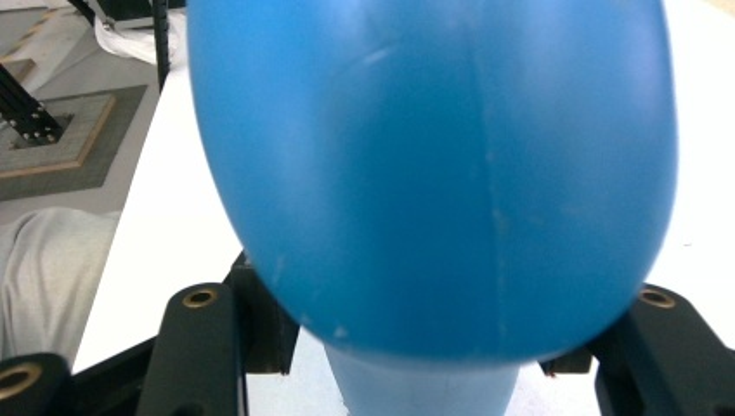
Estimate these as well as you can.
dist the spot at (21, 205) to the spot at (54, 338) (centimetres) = 119.6
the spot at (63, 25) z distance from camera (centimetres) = 213.0
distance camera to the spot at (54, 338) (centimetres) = 35.9
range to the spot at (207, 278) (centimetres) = 20.8
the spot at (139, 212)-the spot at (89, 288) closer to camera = spot at (139, 212)
